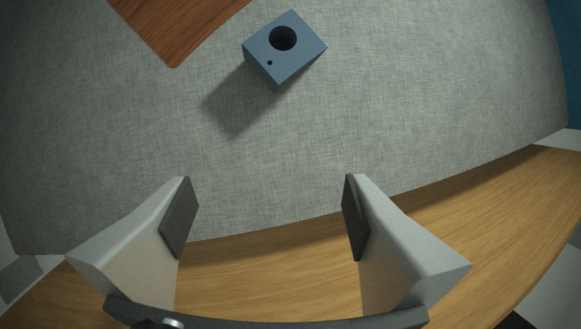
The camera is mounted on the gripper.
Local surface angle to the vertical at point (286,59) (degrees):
90°
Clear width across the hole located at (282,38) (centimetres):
2.8 cm
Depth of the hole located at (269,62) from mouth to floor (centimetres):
0.8 cm
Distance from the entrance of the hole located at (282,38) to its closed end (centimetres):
4.3 cm
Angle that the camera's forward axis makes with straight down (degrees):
12°
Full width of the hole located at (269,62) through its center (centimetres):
0.5 cm
